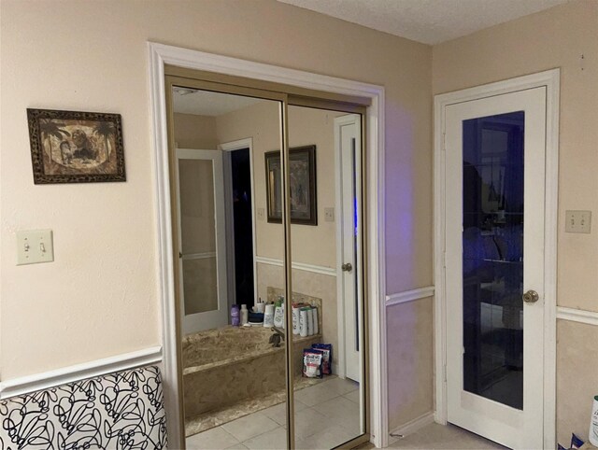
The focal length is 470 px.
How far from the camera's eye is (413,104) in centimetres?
283

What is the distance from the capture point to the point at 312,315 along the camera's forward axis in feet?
8.34

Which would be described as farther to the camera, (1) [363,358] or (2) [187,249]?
(1) [363,358]

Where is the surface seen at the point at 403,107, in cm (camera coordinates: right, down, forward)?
(62, -70, 278)

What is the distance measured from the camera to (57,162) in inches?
65.0

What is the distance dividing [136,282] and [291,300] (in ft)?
2.71

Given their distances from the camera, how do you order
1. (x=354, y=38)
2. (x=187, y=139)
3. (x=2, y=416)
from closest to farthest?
(x=2, y=416) < (x=187, y=139) < (x=354, y=38)

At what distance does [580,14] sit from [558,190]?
857mm

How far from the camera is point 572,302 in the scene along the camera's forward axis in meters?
2.37

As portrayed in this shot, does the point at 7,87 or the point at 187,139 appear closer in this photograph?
the point at 7,87

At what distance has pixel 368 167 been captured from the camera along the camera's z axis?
2.68m

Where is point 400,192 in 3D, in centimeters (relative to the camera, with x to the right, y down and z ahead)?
(61, -19, 279)

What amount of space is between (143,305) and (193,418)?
625mm

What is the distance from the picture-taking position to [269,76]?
2.19 m

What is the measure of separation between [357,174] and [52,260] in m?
1.63

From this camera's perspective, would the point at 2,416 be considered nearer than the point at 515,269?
Yes

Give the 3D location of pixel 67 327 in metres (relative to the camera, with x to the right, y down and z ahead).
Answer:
(-0.85, 0.37, 1.70)

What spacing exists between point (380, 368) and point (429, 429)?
0.61 meters

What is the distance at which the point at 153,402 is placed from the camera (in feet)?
5.79

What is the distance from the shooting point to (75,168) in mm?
1686

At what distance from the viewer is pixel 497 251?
2.68 metres

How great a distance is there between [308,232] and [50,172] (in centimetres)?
127

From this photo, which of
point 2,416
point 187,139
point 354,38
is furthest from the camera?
point 354,38
